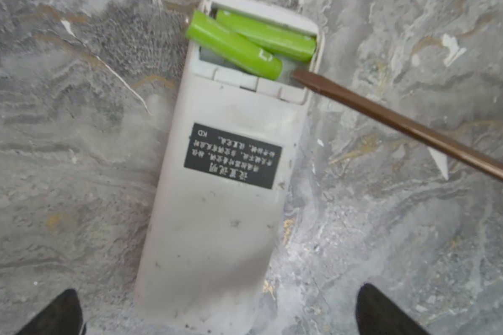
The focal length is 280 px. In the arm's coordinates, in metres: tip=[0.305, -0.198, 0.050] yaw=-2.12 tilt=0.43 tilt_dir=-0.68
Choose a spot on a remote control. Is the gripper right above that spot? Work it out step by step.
Remote control: pixel (215, 213)
Spot straight below the gripper: (210, 269)
Error right in the image ≈ 0.002 m
Error up in the image ≈ 0.022 m
Image right, in the arm's axes = (cos(yaw), sin(yaw)) = (cos(-2.12), sin(-2.12)) = (-0.522, -0.853)
Image up, in the arm's axes = (-sin(yaw), cos(yaw)) = (0.853, -0.522)
Move = error right · image right + error up · image up = 0.002 · (-0.522, -0.853) + 0.022 · (0.853, -0.522) = (0.018, -0.013) m
New position = tip + move = (0.305, -0.198) + (0.018, -0.013) = (0.323, -0.211) m
Length of the move = √(0.018² + (-0.013)²) = 0.022 m
Lined up (within 0.02 m)? 0.022 ≥ 0.02, so no
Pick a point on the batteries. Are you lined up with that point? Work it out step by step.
Batteries: pixel (234, 49)
Spot straight below the gripper: (210, 269)
Error right in the image ≈ 0.009 m
Error up in the image ≈ 0.084 m
Image right, in the arm's axes = (cos(yaw), sin(yaw)) = (cos(-2.12), sin(-2.12)) = (-0.522, -0.853)
Image up, in the arm's axes = (-sin(yaw), cos(yaw)) = (0.853, -0.522)
Move = error right · image right + error up · image up = 0.009 · (-0.522, -0.853) + 0.084 · (0.853, -0.522) = (0.067, -0.052) m
New position = tip + move = (0.305, -0.198) + (0.067, -0.052) = (0.372, -0.250) m
Length of the move = √(0.067² + (-0.052)²) = 0.085 m
Lined up (within 0.02 m)? 0.085 ≥ 0.02, so no
